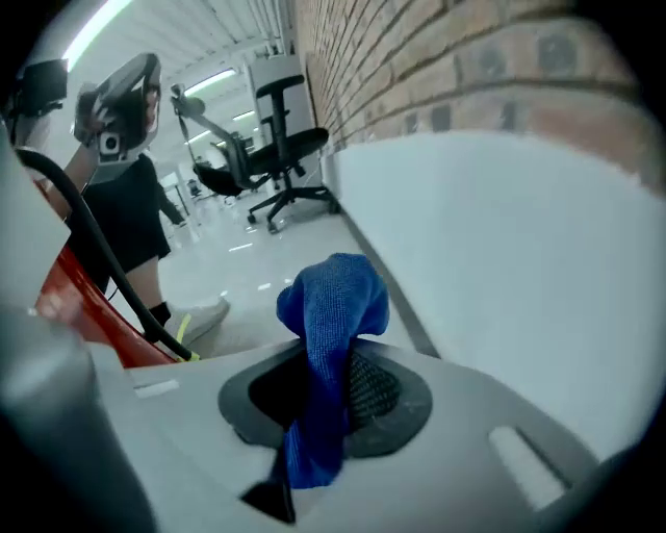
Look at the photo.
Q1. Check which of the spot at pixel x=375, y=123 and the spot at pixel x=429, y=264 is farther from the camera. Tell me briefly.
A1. The spot at pixel x=375, y=123 sits farther back.

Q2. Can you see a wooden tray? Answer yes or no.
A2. no

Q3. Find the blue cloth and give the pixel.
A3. x=334, y=303

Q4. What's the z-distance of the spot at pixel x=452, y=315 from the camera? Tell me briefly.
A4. The depth is 18.2cm.

